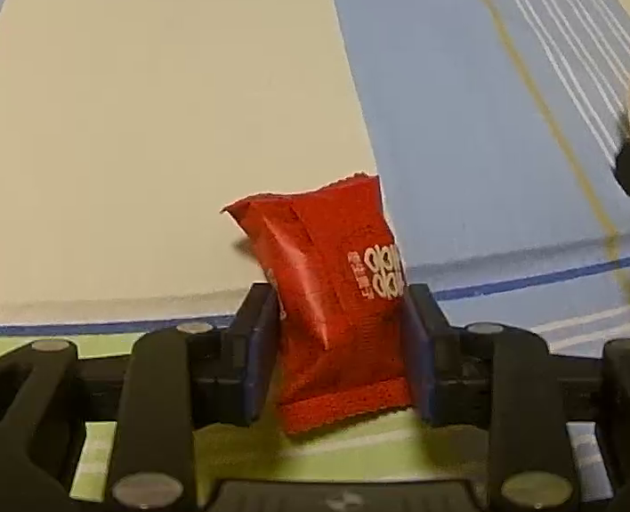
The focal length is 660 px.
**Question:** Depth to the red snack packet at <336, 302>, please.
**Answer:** 0.153m

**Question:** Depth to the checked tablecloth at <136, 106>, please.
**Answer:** 0.221m

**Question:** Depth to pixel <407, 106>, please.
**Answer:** 0.231m

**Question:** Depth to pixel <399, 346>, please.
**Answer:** 0.152m

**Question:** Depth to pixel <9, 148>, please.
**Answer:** 0.205m

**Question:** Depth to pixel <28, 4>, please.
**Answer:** 0.252m

